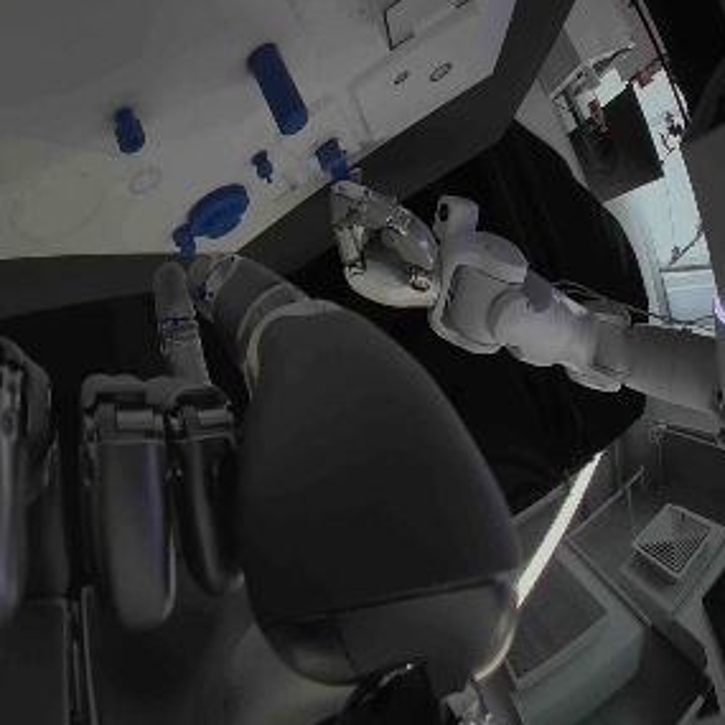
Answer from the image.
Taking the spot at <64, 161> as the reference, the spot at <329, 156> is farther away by 6.6 inches.
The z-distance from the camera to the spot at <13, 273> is 6.0 inches.
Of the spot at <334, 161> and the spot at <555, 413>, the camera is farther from the spot at <555, 413>.
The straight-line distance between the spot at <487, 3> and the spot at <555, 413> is 61.6 inches.
